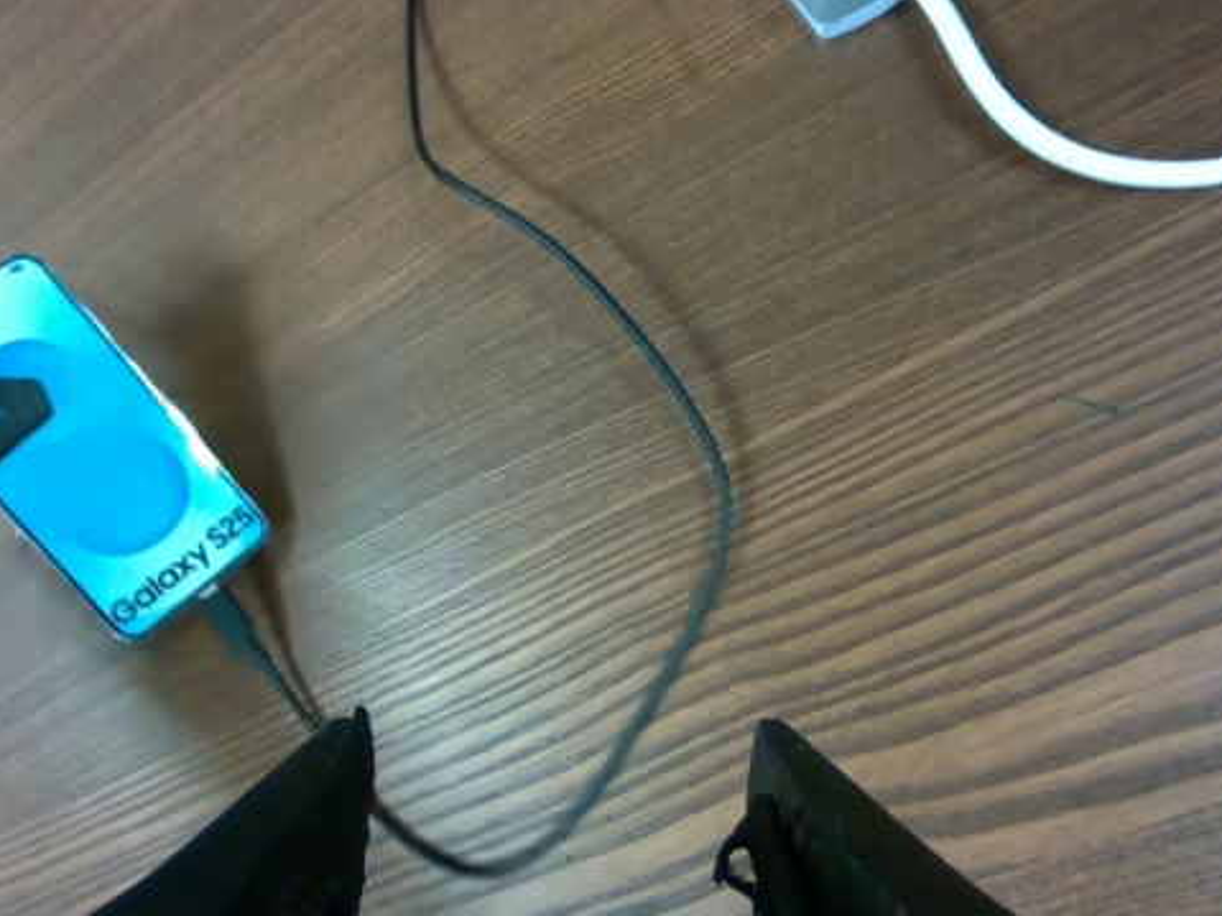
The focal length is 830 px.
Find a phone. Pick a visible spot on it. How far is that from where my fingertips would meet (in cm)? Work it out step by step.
Where the fingertips would meet: pixel (556, 758), depth ≈ 9.5 cm
Phone: pixel (116, 491), depth ≈ 31.5 cm
Ahead = object depth - fingertip depth = 31.5 - 9.5 = 22.0 cm
Right of the fingertips ≈ -16.9 cm
Down from the fingertips ≈ -2.1 cm
Straight-line distance = √(ahead² + right² + down²) = √(22.0² + (-16.9)² + (-2.1)²) = 27.8 cm
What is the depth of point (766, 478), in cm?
27.5
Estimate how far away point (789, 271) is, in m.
0.281
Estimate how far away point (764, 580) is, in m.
0.272
